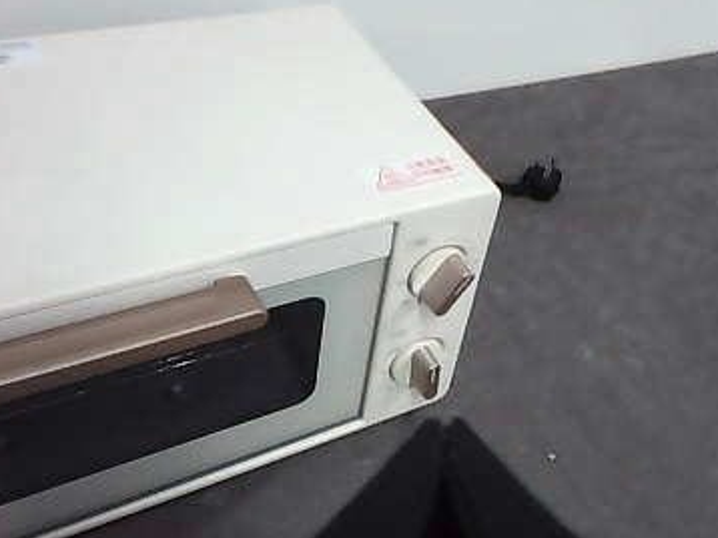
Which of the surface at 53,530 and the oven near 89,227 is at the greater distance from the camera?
surface at 53,530
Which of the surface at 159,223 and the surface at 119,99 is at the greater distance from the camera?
surface at 119,99
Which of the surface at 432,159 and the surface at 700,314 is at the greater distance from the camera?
surface at 700,314
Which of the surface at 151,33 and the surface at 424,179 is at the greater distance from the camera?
surface at 151,33
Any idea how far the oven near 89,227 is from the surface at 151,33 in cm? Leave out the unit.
17.4
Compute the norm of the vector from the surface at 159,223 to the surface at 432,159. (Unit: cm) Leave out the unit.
14.7
